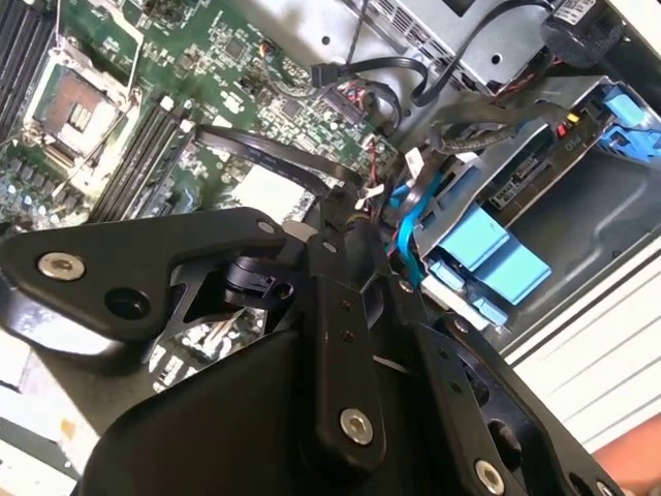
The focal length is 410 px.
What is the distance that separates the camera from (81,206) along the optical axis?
1.162 feet

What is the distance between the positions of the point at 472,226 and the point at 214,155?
22.0 cm

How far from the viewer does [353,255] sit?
0.458ft

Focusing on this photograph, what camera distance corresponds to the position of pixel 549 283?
22.2 centimetres

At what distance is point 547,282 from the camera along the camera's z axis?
0.736ft

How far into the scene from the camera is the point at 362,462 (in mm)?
59

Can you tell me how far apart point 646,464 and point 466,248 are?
514 millimetres

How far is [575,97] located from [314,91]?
0.184 m

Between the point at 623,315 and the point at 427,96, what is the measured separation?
0.298m

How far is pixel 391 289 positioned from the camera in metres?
0.115

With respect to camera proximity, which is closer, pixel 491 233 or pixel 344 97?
pixel 491 233

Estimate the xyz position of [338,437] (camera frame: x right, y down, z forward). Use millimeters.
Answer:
(1, 28, 60)

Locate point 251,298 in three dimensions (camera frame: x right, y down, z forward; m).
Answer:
(-0.021, 0.013, 0.108)

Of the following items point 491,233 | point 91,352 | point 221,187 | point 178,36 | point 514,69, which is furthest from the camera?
point 221,187

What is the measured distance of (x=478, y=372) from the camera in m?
0.101

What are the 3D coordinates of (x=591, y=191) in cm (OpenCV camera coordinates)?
(15.8, -3.3, 24.4)

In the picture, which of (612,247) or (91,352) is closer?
(91,352)

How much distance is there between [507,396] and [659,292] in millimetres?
373

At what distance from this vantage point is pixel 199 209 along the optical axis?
34.8cm

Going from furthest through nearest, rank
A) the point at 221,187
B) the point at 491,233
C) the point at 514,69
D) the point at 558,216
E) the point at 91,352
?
the point at 221,187
the point at 558,216
the point at 514,69
the point at 491,233
the point at 91,352

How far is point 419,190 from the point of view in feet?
0.740

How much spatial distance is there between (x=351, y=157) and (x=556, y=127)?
0.554 ft

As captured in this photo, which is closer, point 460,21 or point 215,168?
point 460,21
